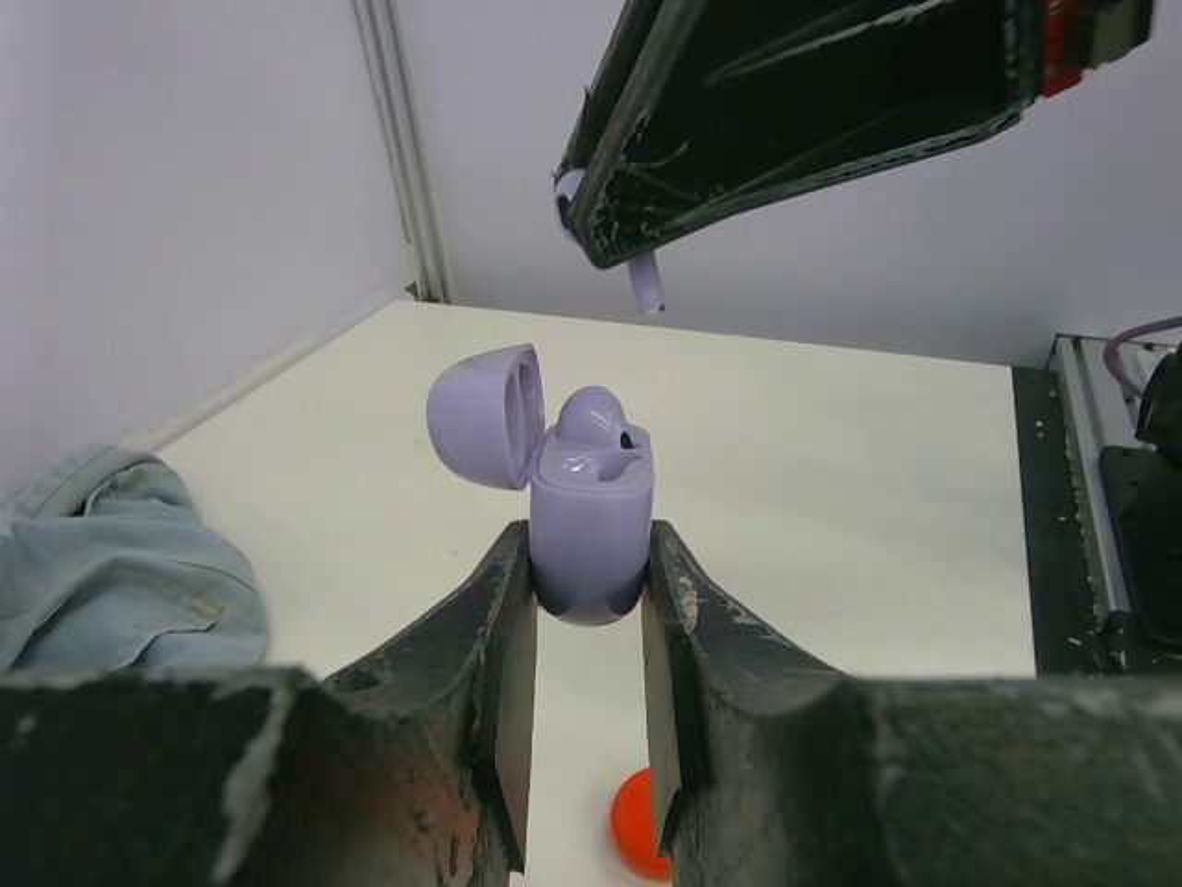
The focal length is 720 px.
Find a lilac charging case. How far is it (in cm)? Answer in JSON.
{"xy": [584, 470], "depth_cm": 11.7}
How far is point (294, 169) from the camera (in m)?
0.75
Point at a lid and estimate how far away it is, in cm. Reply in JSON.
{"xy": [486, 411], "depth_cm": 11.3}
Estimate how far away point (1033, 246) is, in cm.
67.3
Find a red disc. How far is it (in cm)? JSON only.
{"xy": [634, 832], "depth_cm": 31.5}
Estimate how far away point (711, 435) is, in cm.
60.5
